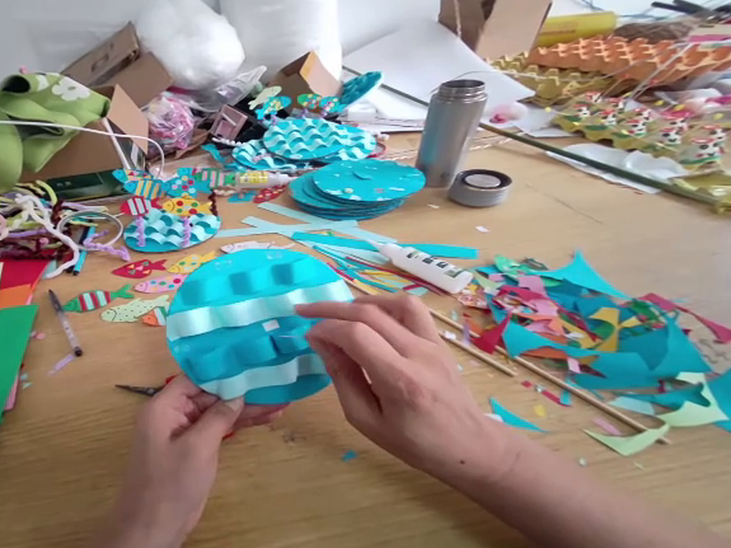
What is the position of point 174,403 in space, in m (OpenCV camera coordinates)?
(-0.122, 0.114, 0.251)

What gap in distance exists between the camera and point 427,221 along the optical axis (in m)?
0.572

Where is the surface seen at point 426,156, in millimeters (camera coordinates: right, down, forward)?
(81, -221, 601)

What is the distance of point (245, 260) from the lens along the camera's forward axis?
29.0 centimetres

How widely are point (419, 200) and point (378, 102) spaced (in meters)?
0.374

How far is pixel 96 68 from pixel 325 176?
676 millimetres

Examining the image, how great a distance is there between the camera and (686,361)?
0.412 m

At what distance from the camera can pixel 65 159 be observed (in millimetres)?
442

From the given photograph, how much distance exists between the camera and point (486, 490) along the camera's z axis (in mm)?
254

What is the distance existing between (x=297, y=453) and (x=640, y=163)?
676 mm

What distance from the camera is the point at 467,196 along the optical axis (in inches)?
23.36

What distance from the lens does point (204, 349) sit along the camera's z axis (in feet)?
0.894

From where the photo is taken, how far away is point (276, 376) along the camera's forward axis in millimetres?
295

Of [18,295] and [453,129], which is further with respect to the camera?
[453,129]

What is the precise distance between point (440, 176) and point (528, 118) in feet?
1.158

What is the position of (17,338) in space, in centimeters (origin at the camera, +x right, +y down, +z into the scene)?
(-35.6, 9.9, 34.3)

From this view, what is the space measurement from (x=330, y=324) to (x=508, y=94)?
32.94 inches

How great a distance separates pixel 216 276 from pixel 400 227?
12.81 inches

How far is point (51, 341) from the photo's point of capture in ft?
1.172
